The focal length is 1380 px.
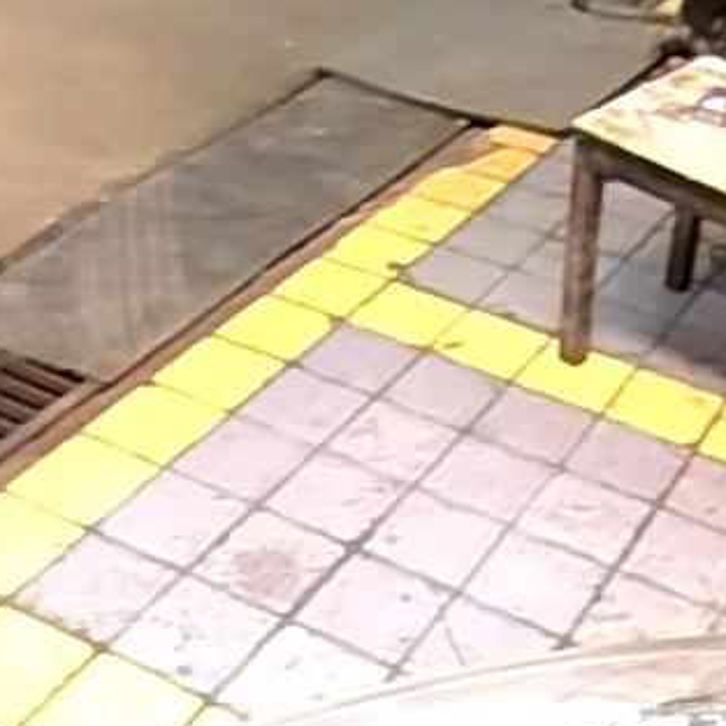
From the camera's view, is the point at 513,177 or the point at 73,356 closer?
the point at 73,356

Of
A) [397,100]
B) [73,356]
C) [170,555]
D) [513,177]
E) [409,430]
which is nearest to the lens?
[170,555]

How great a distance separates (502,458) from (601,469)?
5.55 inches

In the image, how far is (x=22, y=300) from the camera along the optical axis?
2287 mm

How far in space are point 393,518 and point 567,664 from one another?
4.366 ft

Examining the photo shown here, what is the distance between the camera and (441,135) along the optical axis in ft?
8.791

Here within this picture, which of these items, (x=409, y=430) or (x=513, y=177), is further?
(x=513, y=177)

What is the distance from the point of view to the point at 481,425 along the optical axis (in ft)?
6.588

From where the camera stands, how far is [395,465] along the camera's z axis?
75.91 inches

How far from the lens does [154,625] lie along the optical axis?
1.716 m

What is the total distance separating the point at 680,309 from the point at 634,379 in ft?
0.770

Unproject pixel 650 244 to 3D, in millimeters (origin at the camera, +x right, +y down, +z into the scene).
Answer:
(496, -204, 2348)

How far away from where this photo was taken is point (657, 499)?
186.6cm

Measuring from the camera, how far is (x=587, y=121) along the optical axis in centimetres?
192.5

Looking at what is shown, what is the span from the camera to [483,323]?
87.03 inches

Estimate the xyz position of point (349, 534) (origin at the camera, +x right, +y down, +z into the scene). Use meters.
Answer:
(-0.018, 0.229, 1.853)

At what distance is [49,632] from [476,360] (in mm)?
780

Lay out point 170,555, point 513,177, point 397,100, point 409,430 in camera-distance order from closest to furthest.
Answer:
point 170,555
point 409,430
point 513,177
point 397,100

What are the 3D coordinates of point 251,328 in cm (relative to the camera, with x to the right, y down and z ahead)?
(-17.3, -5.5, 218.9)

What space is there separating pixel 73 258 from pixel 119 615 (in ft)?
2.645

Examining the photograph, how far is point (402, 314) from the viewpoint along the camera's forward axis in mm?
2244

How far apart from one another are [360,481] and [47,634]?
0.461 m

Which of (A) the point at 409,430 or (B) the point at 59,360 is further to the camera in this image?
(B) the point at 59,360
